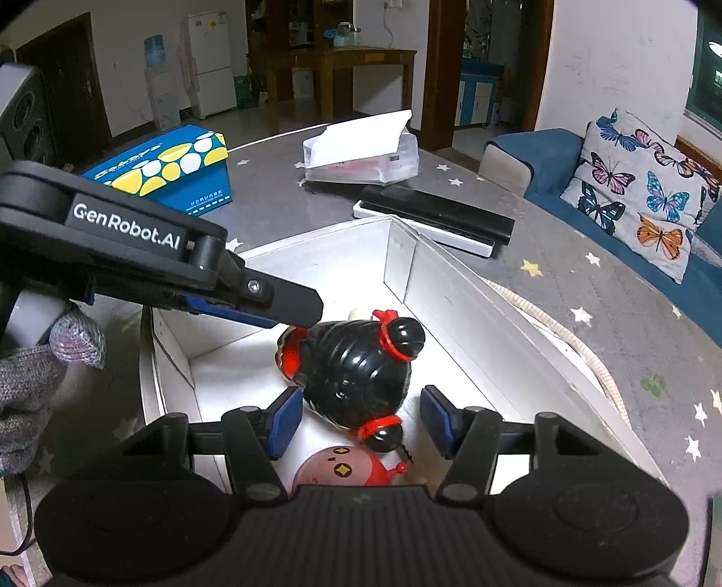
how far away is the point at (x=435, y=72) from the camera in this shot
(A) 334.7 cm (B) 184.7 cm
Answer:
B
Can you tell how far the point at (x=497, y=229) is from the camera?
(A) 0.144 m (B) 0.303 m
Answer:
B
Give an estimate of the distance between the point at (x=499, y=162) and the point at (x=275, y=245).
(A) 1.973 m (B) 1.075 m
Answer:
B
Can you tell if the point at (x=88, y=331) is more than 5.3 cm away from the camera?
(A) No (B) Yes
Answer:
B
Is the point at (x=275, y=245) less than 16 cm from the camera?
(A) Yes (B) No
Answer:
B
